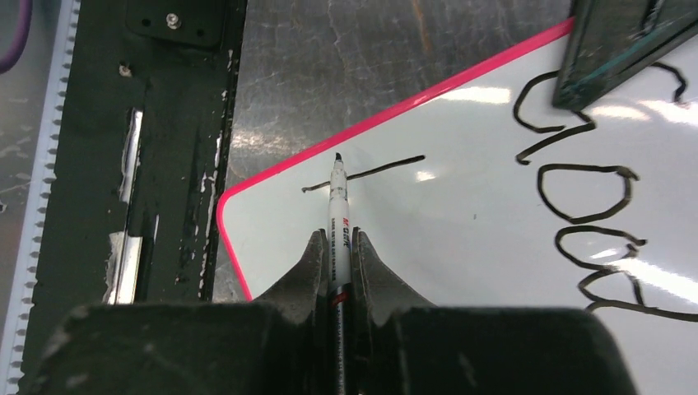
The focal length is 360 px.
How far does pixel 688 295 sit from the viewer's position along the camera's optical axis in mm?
146

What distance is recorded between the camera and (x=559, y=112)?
0.154m

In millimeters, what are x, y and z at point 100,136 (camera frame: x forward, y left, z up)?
(267, 187, 47)

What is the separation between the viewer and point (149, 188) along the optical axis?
274 mm

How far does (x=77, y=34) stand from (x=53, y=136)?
3.15 inches

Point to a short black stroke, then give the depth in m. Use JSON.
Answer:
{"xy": [387, 167], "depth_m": 0.195}

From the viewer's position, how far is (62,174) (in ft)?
0.853

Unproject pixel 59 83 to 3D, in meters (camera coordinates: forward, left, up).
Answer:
(0.265, 0.216, 0.087)

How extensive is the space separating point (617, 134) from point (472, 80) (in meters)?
0.064

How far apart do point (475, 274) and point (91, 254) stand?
0.266 metres

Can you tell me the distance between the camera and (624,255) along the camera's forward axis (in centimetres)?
15.3

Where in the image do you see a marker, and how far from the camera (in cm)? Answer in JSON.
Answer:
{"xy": [337, 193], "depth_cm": 16.3}

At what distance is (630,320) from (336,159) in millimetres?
155

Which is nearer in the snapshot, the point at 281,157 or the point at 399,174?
the point at 399,174

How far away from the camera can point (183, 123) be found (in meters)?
0.282

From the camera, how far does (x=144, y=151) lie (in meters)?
0.275

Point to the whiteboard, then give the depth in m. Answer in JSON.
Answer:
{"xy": [461, 272], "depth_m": 0.187}

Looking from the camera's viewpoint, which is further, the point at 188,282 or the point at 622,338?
the point at 188,282

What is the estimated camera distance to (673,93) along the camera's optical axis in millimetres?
137
